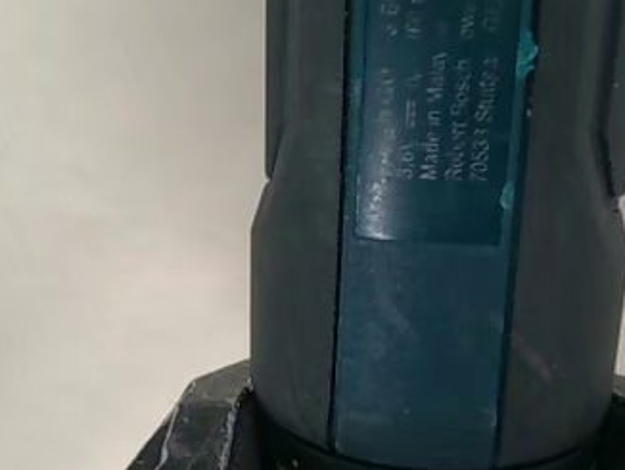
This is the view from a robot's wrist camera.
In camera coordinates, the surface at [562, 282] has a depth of 66 millimeters.
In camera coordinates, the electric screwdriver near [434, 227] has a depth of 64 millimeters.
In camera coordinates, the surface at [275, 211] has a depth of 71 millimeters.
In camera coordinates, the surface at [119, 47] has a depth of 106 millimeters.
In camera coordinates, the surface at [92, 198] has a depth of 113 millimeters.
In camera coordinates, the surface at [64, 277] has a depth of 117 millimeters.
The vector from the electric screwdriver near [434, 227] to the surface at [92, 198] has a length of 65 millimeters.
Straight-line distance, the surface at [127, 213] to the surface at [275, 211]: 47 millimeters.
